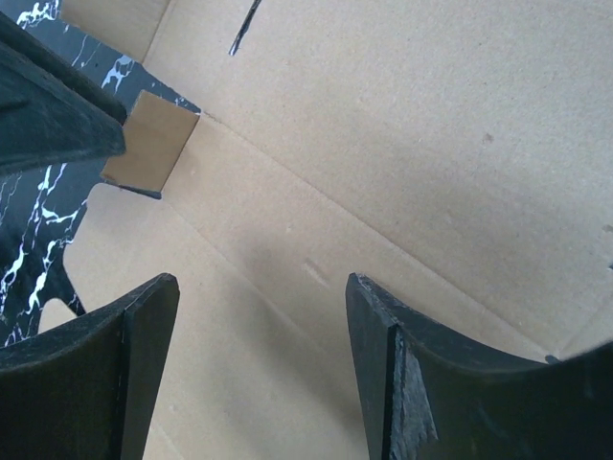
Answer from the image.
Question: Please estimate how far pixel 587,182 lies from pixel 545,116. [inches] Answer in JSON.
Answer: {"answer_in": 0.9}

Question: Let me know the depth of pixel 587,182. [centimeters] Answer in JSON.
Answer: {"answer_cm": 12.8}

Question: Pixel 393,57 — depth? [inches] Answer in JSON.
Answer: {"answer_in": 6.3}

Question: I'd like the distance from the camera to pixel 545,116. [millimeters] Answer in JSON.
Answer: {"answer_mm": 134}

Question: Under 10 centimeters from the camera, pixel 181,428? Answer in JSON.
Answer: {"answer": false}

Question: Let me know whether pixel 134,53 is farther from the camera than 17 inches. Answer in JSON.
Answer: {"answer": false}

